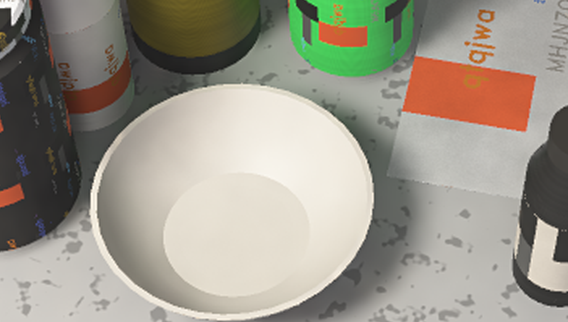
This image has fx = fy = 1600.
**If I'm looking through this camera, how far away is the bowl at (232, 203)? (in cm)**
79.1cm

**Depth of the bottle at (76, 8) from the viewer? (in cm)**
74.9cm

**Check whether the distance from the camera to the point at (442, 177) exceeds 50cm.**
Yes

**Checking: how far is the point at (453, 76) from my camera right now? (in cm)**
83.5cm

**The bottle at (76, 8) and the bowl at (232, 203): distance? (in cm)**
12.2cm

